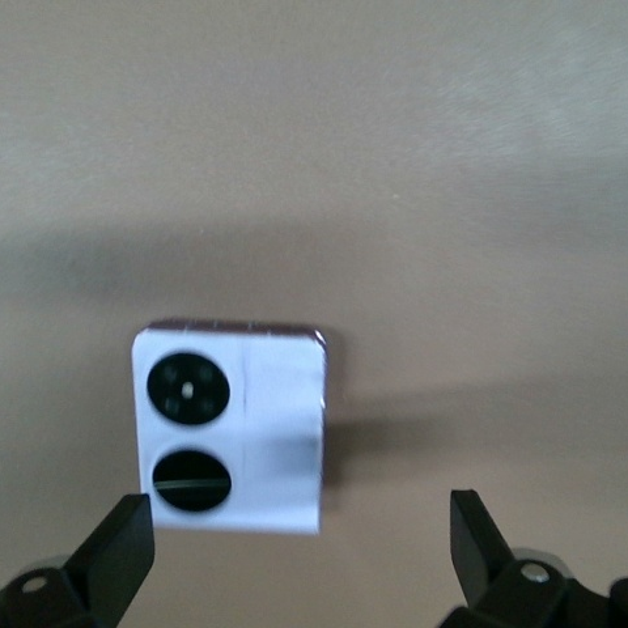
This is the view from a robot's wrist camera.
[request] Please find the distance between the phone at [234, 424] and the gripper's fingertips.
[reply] 0.039 m
